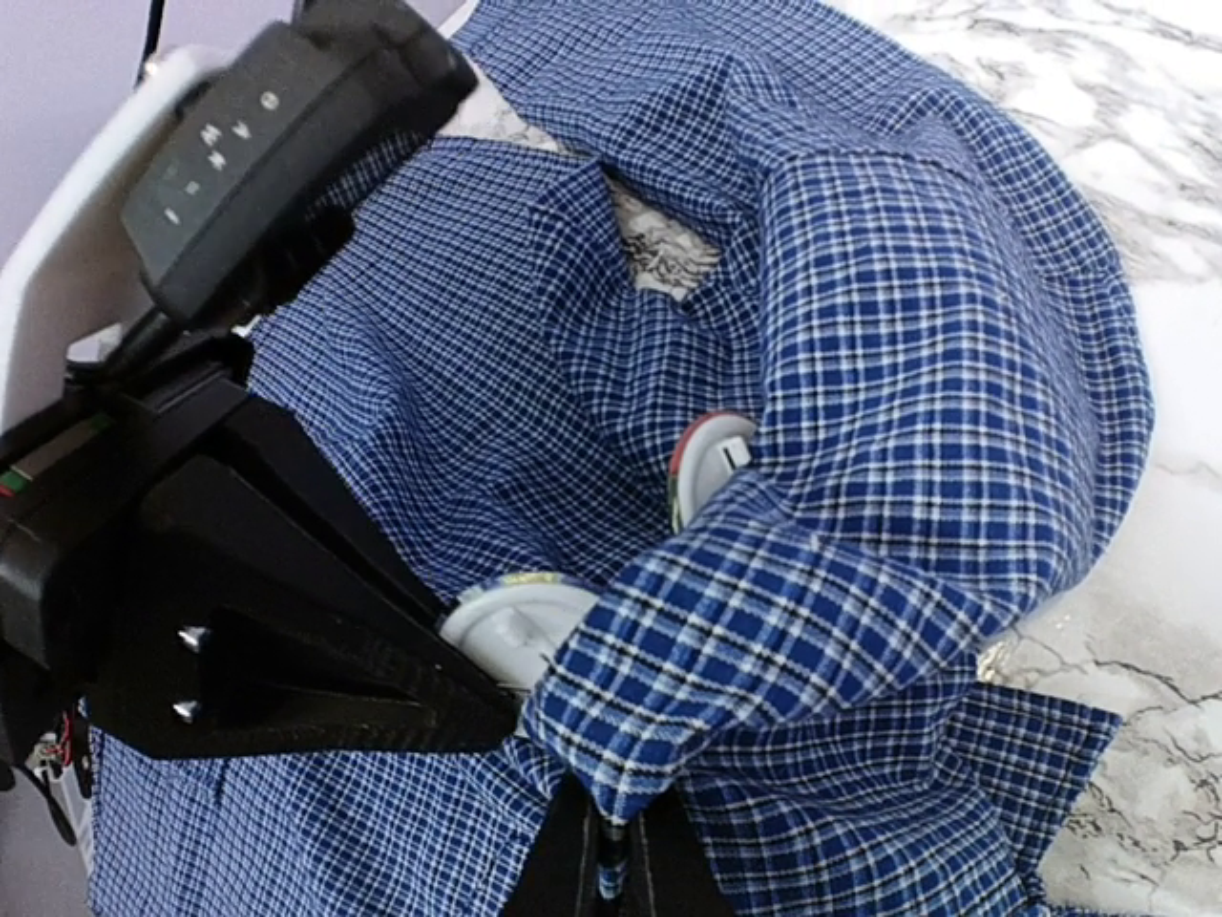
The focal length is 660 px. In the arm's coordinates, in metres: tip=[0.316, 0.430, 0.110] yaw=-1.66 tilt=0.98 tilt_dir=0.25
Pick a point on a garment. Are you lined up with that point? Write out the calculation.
Garment: at (764, 631)
Spot straight below the gripper: (749, 763)
Offset right in the image ≈ 0.029 m
Offset up in the image ≈ 0.021 m
Image right, in the arm's axes = (cos(yaw), sin(yaw)) = (cos(-1.66), sin(-1.66)) = (-0.089, -0.996)
Image up, in the arm's axes = (-sin(yaw), cos(yaw)) = (0.996, -0.089)
Move = offset right × image right + offset up × image up = 0.029 × (-0.089, -0.996) + 0.021 × (0.996, -0.089) = (0.018, -0.031) m
Goal = tip + move = (0.316, 0.430) + (0.018, -0.031) = (0.334, 0.399) m
Length of the move = √(0.018² + (-0.031)²) = 0.036 m
Lined up (within 0.02 m)? 0.036 ≥ 0.02, so no
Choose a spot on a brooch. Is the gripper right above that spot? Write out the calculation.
Brooch: at (711, 465)
Spot straight below the gripper: (749, 763)
Offset right in the image ≈ 0.015 m (as if seen from straight overhead; perspective puts the point's pixel left of the landing spot)
Offset up in the image ≈ 0.062 m
Image right, in the arm's axes = (cos(yaw), sin(yaw)) = (cos(-1.66), sin(-1.66)) = (-0.089, -0.996)
Image up, in the arm's axes = (-sin(yaw), cos(yaw)) = (0.996, -0.089)
Move = offset right × image right + offset up × image up = 0.015 × (-0.089, -0.996) + 0.062 × (0.996, -0.089) = (0.060, -0.020) m
Goal = tip + move = (0.316, 0.430) + (0.060, -0.020) = (0.376, 0.410) m
Length of the move = √(0.060² + (-0.020)²) = 0.063 m
Lined up (within 0.02 m)? 0.063 ≥ 0.02, so no
